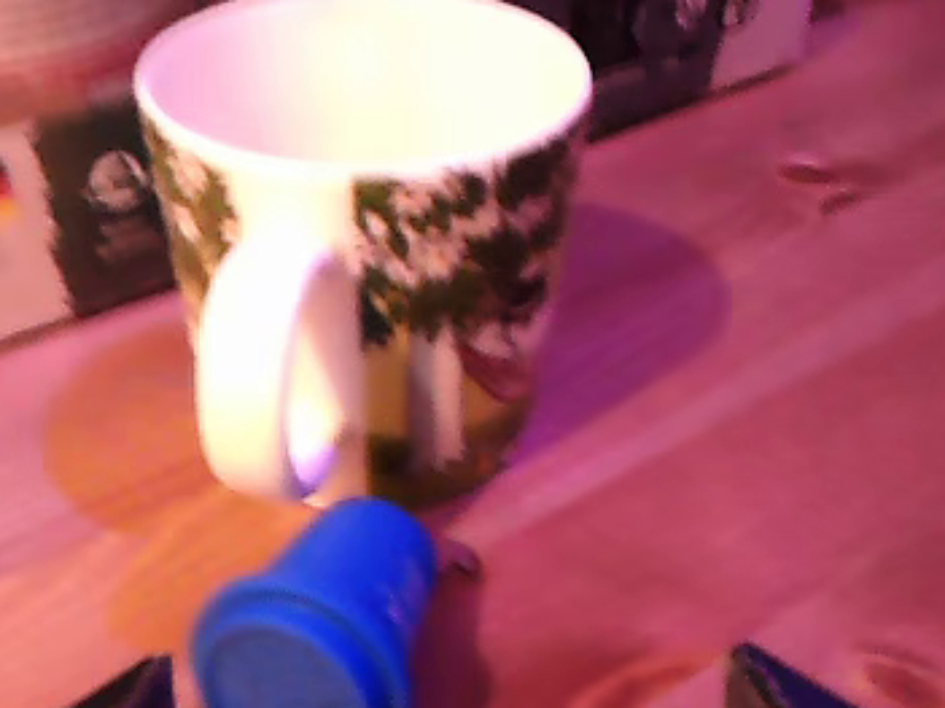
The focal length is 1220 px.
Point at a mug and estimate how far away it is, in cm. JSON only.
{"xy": [367, 141], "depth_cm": 26.3}
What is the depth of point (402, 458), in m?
0.236
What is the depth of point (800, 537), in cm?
24.1
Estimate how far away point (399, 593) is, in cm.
19.6
